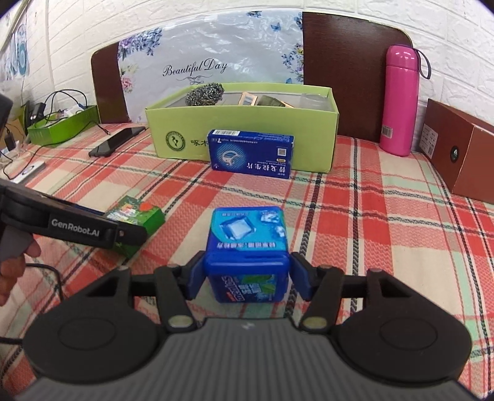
Left or right: which way does the pink bottle seen at (403,68) travel to reach the black phone seen at (112,144) in this shot? Answer: left
Moving the black phone seen at (112,144) so it sits at the blue tablet box seen at (246,259): farther from the camera, or closer to the camera? Answer: closer
In camera depth, does carrying the pink bottle seen at (403,68) to the blue tablet box seen at (246,259) take it farther from the lens or closer to the lens? Answer: closer
If the robot picked up the lime-green box seen at (179,128), which horizontal direction would it need to carry it to reach the pink bottle seen at (403,68)? Answer: right
